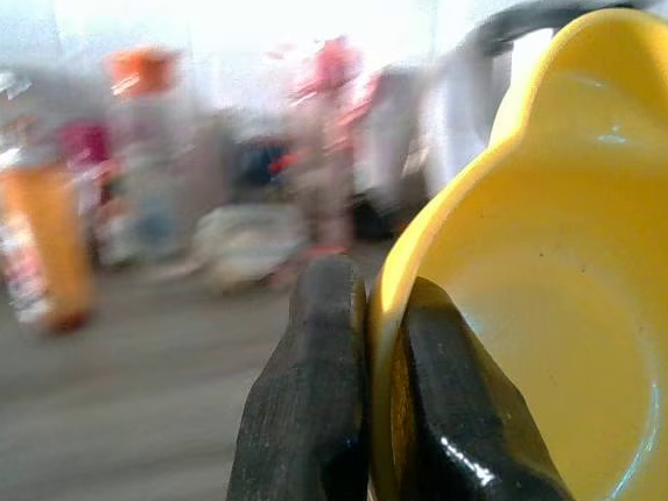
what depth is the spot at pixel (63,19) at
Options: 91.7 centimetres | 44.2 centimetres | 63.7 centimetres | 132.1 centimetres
63.7 centimetres
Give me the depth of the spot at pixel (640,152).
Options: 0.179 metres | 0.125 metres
0.125 metres
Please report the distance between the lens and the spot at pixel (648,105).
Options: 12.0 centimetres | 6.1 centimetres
12.0 centimetres
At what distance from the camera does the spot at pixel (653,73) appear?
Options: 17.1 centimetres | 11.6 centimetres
11.6 centimetres
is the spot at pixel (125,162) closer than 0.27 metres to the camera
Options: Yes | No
No
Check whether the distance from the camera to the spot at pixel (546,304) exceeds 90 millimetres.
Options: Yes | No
Yes
